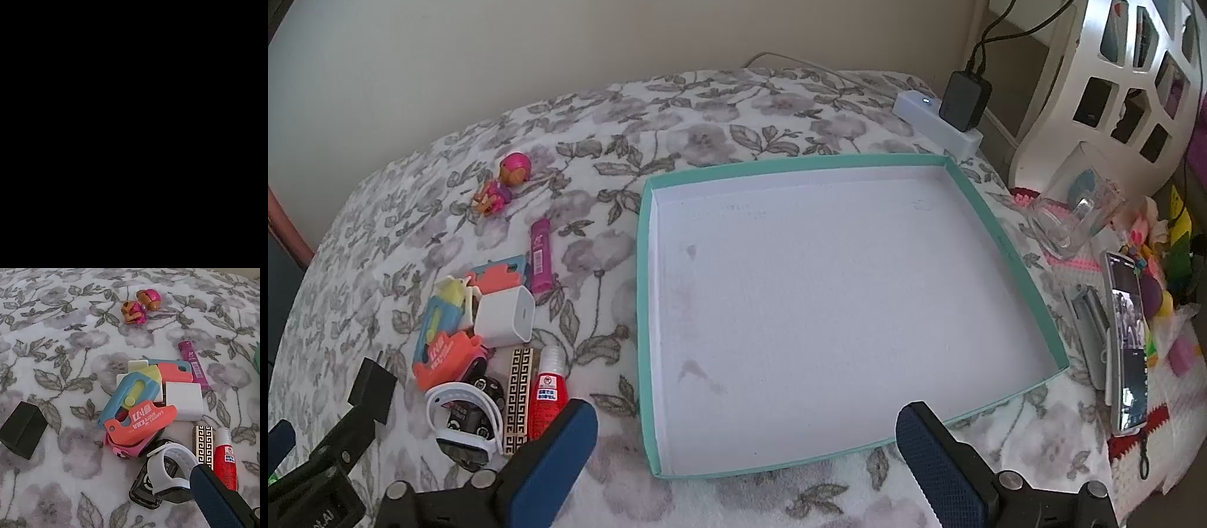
the blue cutter at pixel (124, 393) distance from lens	23.3 cm
depth at the patterned bar at pixel (203, 444)	23.1 cm
the white charger cube at pixel (182, 400) distance from lens	24.9 cm
depth at the red glue bottle at pixel (225, 459)	21.6 cm
sensor-to-orange cutter at pixel (139, 423) distance	22.0 cm
distance from camera to the magenta tube at pixel (193, 364)	29.8 cm
lens-to-black box at pixel (22, 429) distance	21.5 cm
